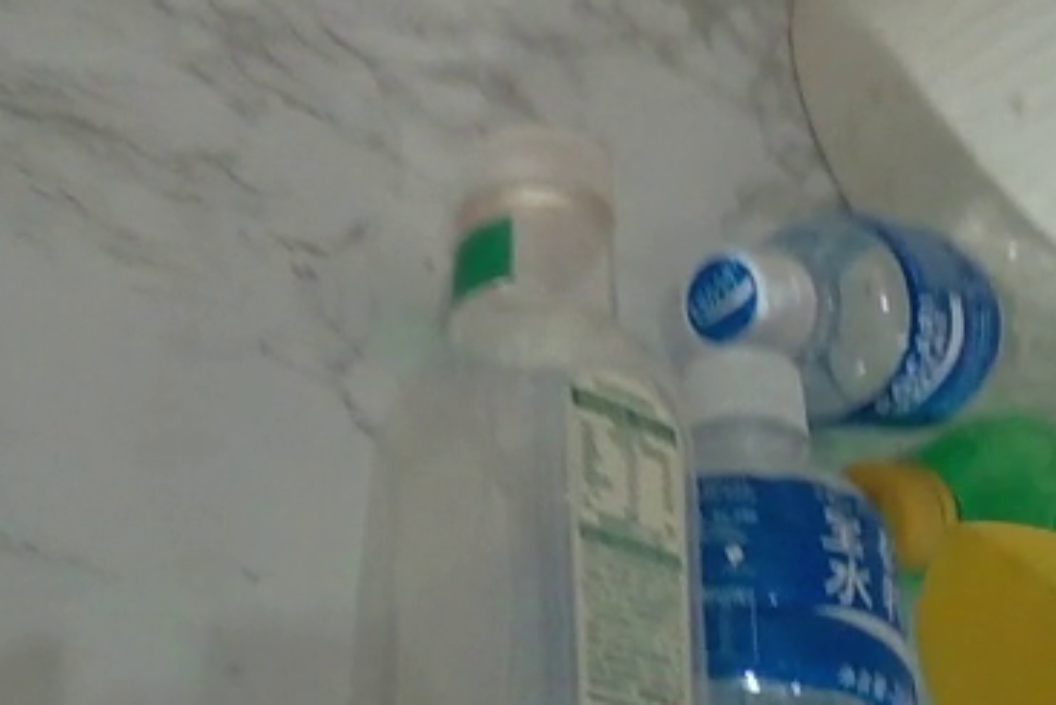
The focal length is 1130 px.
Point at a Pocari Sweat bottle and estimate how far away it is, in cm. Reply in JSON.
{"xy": [913, 329], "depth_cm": 30.7}
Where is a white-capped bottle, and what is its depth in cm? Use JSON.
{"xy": [528, 648], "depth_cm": 19.3}
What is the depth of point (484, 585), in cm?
20.2
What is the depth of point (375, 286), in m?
0.285
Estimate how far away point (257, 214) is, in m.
0.274
